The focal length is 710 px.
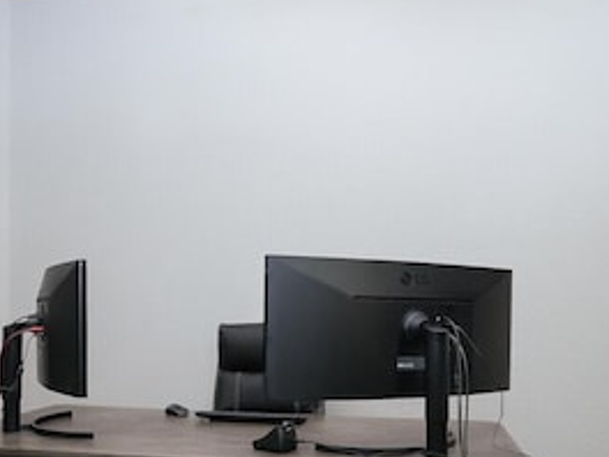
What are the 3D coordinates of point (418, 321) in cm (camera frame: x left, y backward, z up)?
(-30, -190, -26)

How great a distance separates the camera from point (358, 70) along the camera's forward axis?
375cm

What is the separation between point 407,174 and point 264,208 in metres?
0.75

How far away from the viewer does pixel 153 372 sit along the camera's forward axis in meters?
3.79

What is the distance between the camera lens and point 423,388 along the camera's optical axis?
1.89 metres

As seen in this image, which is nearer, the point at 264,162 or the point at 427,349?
the point at 427,349

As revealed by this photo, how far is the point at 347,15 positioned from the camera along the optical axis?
3.80 meters

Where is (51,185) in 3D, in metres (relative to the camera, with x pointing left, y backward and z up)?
(1.46, -4.05, 0.24)

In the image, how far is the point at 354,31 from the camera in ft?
12.4

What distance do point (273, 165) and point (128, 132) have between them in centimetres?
87

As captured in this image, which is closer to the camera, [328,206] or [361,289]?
[361,289]

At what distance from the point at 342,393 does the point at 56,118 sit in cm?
294

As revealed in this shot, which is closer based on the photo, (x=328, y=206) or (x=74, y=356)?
(x=74, y=356)

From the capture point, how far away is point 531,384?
3422mm

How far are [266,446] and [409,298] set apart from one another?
564 millimetres

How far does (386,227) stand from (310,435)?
5.44 feet

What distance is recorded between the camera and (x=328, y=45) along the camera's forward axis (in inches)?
150

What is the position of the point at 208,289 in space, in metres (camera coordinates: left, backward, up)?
(0.52, -3.78, -0.34)

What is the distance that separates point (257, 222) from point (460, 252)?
1.05 m

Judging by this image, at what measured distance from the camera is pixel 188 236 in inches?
151

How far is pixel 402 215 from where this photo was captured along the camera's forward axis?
143 inches
